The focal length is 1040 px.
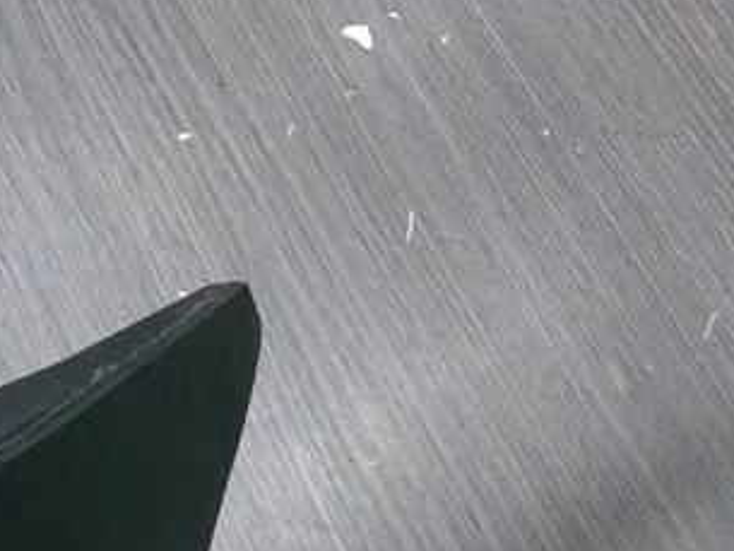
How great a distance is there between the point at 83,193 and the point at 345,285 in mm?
87

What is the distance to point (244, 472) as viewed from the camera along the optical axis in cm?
31.6

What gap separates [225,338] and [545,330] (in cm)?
17.8

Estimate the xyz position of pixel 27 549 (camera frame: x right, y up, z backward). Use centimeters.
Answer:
(-2.8, -2.3, -9.8)

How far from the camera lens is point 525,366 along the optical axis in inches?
12.11

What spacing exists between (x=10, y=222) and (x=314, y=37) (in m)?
0.108

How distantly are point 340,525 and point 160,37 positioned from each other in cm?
16.3

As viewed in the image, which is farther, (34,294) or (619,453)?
(34,294)

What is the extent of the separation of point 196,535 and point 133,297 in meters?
0.202

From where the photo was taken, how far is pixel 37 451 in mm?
99

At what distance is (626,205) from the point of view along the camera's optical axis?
1.020ft

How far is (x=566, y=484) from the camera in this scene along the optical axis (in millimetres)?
300

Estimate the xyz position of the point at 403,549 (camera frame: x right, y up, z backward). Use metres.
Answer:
(0.012, -0.077, -0.305)

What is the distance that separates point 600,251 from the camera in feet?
1.017

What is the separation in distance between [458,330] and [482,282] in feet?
0.053

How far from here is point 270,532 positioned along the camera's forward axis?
0.312 meters

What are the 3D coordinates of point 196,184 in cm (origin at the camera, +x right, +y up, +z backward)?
(-5.1, 2.9, -33.5)

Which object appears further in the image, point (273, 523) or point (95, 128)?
point (95, 128)

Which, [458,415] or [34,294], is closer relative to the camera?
[458,415]

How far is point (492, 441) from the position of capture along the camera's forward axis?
30.6 cm

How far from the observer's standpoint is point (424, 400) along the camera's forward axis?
1.021 feet
